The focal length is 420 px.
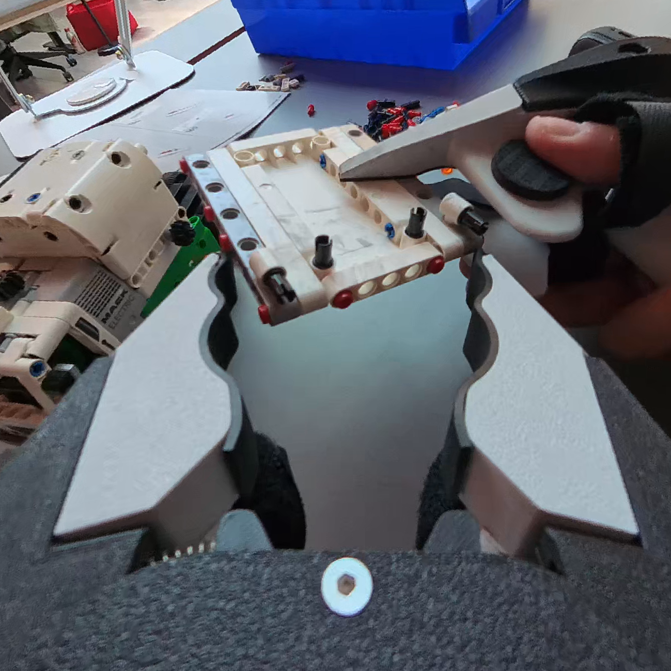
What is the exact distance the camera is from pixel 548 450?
0.071 metres

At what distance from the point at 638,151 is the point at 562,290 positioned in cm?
6.2

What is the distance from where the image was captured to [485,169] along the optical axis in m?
0.130

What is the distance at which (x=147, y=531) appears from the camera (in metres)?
0.063

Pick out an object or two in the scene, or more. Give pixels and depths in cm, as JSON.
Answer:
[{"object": "open booklet", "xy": [190, 118], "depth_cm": 41.5}, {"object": "blue bin", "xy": [368, 5], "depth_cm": 34.9}, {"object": "white Technic panel", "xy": [314, 209], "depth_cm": 14.0}]

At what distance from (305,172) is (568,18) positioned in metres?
0.402

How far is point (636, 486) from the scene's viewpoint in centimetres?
6.5

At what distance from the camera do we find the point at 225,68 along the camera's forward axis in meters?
0.482

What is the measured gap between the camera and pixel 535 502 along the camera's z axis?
2.51 inches

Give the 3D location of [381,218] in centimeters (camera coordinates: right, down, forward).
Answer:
(1.6, -4.0, 13.7)

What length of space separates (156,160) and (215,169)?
0.246 meters

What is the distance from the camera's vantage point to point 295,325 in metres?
0.235

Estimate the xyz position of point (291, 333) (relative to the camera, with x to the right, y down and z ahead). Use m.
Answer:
(-0.024, -0.002, 0.232)

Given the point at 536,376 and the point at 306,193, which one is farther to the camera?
the point at 306,193

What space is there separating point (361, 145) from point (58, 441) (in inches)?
5.48

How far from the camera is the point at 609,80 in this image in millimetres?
123
